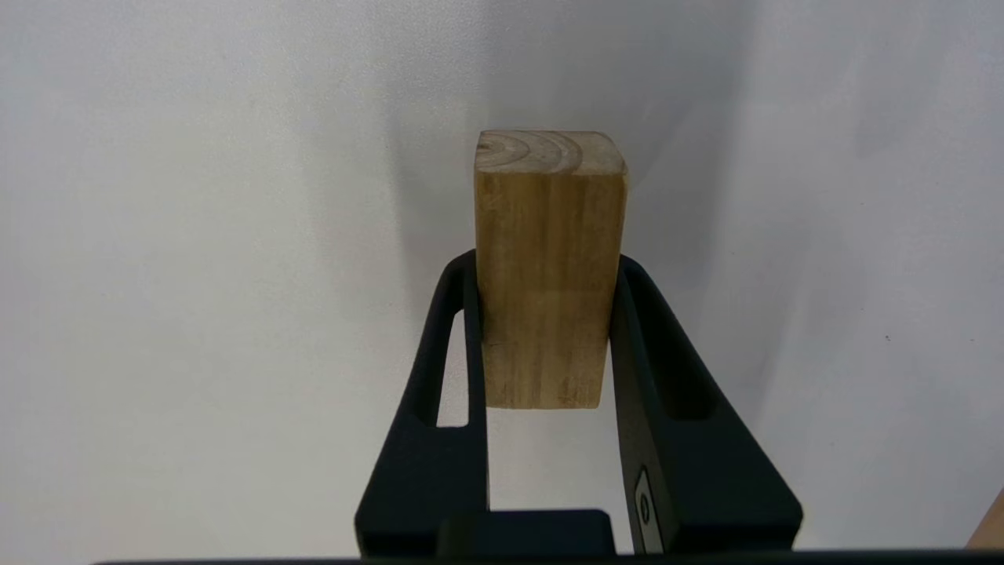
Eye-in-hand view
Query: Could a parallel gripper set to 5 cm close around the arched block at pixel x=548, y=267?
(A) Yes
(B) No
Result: A
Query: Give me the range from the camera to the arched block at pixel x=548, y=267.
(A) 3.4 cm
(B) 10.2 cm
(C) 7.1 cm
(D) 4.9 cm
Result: B
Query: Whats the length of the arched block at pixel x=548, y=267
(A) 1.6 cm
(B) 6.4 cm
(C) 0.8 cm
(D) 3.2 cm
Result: B
